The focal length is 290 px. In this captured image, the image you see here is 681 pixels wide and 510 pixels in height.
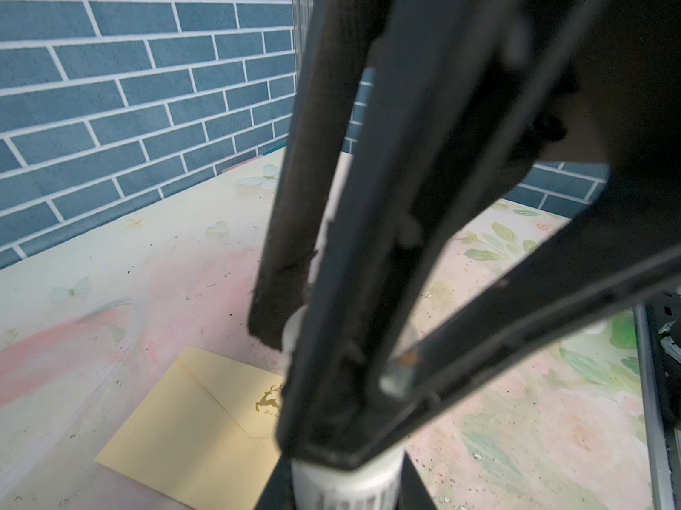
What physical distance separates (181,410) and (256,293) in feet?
0.859

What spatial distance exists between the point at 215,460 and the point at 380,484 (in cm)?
22.5

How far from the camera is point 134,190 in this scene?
1.723 feet

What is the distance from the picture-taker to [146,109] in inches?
19.75

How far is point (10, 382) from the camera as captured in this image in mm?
268

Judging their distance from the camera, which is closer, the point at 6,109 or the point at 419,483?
the point at 419,483

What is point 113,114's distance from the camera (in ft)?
1.532

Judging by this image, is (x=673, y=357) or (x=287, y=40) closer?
(x=673, y=357)

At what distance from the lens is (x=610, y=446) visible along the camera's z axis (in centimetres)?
23.6

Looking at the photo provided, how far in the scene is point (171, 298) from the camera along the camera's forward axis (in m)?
0.353

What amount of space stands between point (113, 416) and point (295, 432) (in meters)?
0.310

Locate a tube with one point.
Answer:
(344,485)

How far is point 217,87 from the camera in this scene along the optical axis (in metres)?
0.591

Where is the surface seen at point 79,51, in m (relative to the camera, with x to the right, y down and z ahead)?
(-0.356, -0.259, 0.415)

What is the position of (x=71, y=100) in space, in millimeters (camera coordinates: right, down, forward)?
(-378, -203, 422)

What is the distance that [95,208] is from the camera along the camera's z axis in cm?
48.5

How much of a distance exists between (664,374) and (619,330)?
0.059 metres

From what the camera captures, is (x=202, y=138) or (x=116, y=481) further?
(x=202, y=138)
